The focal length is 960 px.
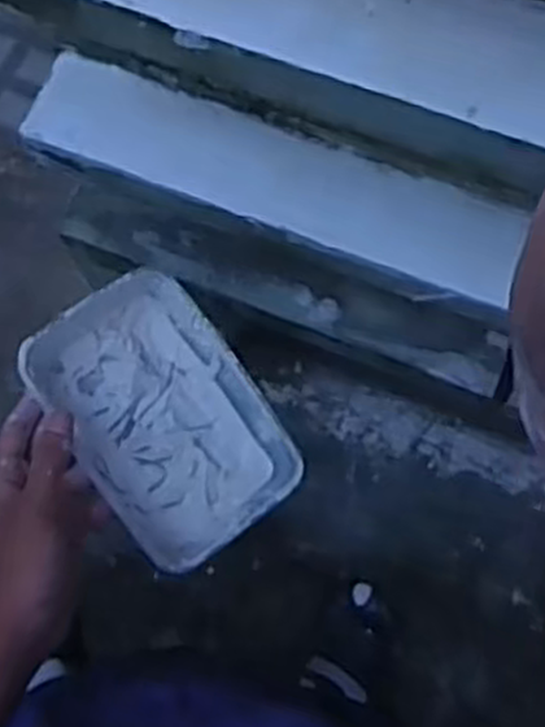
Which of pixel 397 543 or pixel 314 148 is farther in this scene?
pixel 397 543

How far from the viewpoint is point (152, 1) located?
1.887ft

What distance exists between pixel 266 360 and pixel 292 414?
9.9cm

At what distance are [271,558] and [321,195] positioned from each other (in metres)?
0.84

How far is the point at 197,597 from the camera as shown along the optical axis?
60.78 inches

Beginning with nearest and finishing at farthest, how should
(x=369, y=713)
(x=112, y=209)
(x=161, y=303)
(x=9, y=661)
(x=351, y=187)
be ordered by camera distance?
(x=9, y=661)
(x=161, y=303)
(x=351, y=187)
(x=112, y=209)
(x=369, y=713)

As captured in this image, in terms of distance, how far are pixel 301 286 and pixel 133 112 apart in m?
0.33

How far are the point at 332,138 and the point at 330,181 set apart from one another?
4.0 centimetres

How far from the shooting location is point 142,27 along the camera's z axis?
1.926 feet

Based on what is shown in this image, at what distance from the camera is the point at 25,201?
1730mm

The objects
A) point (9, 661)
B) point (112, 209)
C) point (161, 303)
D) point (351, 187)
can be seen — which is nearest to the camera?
point (9, 661)

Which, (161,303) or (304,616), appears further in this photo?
(304,616)

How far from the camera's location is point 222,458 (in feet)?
2.06

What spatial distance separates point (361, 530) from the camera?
1525 mm

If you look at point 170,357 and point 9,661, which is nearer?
point 9,661

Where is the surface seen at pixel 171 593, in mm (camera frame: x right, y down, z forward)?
(-160, 362, 1546)

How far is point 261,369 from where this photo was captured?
1545 millimetres

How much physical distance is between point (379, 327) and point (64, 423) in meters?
0.60

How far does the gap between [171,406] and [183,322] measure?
0.06 metres

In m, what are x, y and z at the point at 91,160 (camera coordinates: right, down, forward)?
(-0.163, -0.182, 0.840)

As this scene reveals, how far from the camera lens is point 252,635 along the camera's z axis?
1527mm

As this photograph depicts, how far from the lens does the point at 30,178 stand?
1732mm

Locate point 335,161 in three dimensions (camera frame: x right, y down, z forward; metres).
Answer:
(0.056, -0.178, 0.836)
